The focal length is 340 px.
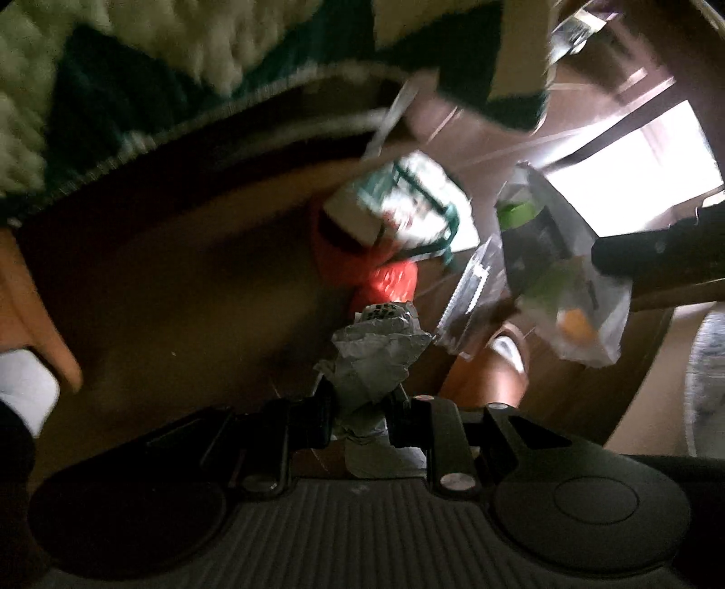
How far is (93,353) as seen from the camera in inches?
11.78

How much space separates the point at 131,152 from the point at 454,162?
44.7 cm

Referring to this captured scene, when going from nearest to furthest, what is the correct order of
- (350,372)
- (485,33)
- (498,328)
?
(350,372)
(485,33)
(498,328)

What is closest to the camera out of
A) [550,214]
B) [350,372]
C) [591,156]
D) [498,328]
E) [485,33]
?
[350,372]

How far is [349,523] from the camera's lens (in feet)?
0.162

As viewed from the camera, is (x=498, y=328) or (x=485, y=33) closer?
(x=485, y=33)

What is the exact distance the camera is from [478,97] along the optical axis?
0.288 meters

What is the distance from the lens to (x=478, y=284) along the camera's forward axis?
449 millimetres

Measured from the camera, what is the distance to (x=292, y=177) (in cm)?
39.5

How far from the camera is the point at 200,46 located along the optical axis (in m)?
0.122

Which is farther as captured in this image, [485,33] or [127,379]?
[127,379]

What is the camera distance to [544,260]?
0.165 meters

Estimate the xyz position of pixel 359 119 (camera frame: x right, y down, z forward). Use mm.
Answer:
(0, -207, 348)

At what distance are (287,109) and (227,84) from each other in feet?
0.480

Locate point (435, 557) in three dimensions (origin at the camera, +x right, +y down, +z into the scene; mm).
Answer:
(12, 40, 41)

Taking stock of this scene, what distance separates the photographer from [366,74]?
28.9 cm

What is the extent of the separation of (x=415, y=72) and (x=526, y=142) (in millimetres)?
417

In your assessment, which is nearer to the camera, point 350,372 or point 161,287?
point 350,372

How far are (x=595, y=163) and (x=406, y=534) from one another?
94.4cm

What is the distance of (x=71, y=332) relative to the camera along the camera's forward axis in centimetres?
28.9

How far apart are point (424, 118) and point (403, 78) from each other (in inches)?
7.03

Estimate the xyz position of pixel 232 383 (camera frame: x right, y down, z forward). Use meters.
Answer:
(-0.142, 0.091, 0.357)

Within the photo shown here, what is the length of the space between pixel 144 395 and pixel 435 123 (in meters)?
0.533
